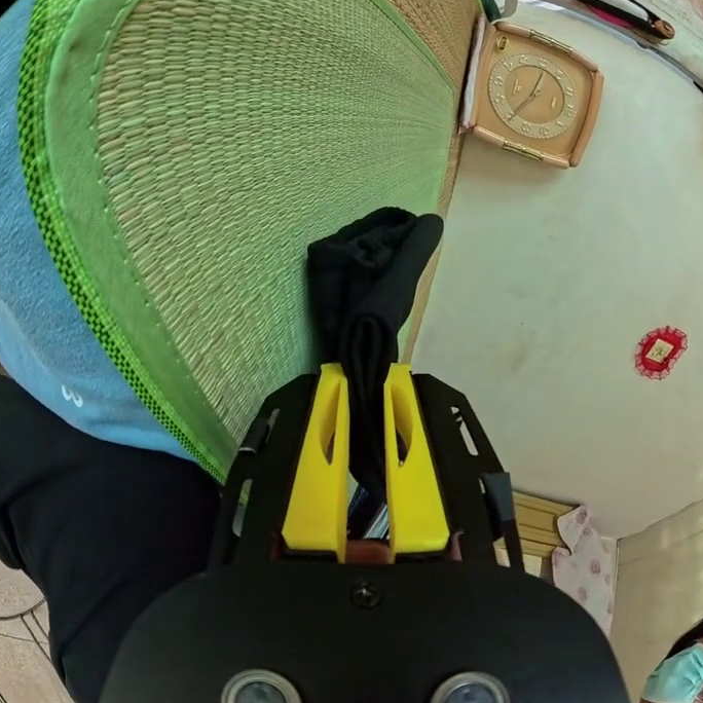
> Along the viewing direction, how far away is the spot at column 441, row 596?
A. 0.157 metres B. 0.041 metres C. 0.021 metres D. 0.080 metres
B
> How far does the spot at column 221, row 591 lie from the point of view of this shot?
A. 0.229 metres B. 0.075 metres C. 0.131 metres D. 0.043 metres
D
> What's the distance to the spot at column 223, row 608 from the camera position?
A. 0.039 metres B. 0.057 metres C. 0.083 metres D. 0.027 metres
A
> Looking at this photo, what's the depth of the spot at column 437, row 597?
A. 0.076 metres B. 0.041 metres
B
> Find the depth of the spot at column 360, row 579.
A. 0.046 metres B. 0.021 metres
A
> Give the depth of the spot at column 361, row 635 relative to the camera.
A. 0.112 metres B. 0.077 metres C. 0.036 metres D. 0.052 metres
C
